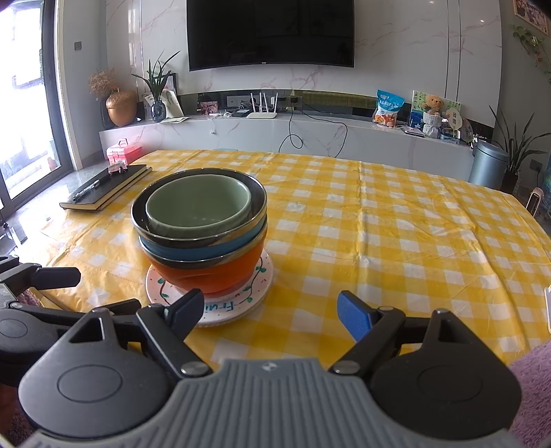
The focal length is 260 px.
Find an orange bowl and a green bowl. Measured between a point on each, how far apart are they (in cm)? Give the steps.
Orange bowl: at (215, 279), depth ≈ 21.4 cm
Green bowl: at (198, 206), depth ≈ 25.9 cm
Offset in the image plane ≈ 7.2 cm
Depth offset = 25.9 - 21.4 = 4.5 cm
Total distance = sqrt(offset in the image plane^2 + depth offset^2) = sqrt(7.2^2 + 4.5^2) = 8.5 cm
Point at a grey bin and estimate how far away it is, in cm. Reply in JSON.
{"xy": [485, 165], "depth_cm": 113.8}
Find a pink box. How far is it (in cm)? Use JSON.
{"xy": [125, 153], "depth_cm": 172.5}
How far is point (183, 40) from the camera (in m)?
1.546
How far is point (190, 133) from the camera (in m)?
1.770
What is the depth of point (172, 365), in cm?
5.6
